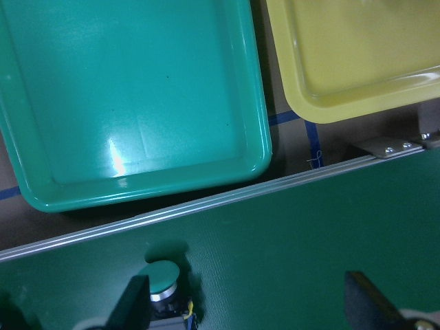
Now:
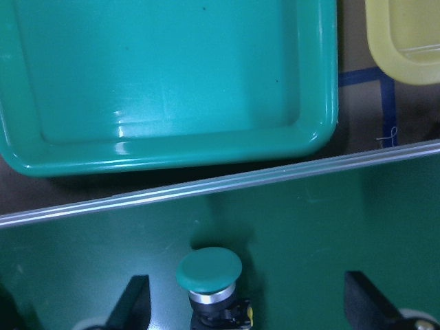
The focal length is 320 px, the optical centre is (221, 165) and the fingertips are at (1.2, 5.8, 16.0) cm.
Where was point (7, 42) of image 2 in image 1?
[20, 112]
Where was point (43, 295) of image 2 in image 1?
[44, 307]
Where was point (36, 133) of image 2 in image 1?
[48, 178]
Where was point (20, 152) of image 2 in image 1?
[39, 194]
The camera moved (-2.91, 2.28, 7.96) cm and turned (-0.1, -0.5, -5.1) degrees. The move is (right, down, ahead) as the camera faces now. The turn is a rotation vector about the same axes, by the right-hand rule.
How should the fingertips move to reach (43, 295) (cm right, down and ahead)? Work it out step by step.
Match in image 1: (44, 307)
Lens distortion: small
Without the rotation = (44, 307) rotated by (0.1, 0.5, 5.1) degrees = (36, 290)
Parallax in x = 36 - 43 = -7 px, too small to triangulate
Depth ≈ 21.7 cm
Right of the camera = (x - centre x) × depth / focal length = (43 - 221) × 21.7 / 320 = -12.1 cm
Down from the camera = (y - centre y) × depth / focal length = (295 - 165) × 21.7 / 320 = 8.8 cm
From the fingertips = (right, down, depth) - fingertips = (-12.1, 8.8, 21.7) - (1.2, 5.8, 16.0) = (-13.3, 3.0, 5.7) cm
Between the fingers? no
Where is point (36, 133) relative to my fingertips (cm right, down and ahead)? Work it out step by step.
Match in image 1: (48, 178)
Lens distortion: small
Without the rotation = (48, 178) rotated by (0.1, 0.5, 5.1) degrees = (51, 162)
Parallax in y = 162 - 133 = 29 px
Pixels from centre = 162 - 165 = -3 px
Depth = (focal length × move down - pixels from centre × move ahead) / parallax = (320 × 2.28 - (-3) × 7.96) / 29 = (729.6 - (-23.88)) / 29 = 753.48 / 29 = 26.0 cm
Right of the camera = (x - centre x) × depth / focal length = (36 - 221) × 26.0 / 320 = -15.0 cm
Down from the camera = (y - centre y) × depth / focal length = (133 - 165) × 26.0 / 320 = -2.6 cm
From the fingertips = (right, down, depth) - fingertips = (-15.0, -2.6, 26.0) - (1.2, 5.8, 16.0) = (-16.2, -8.4, 10.0) cm
Between the fingers? no
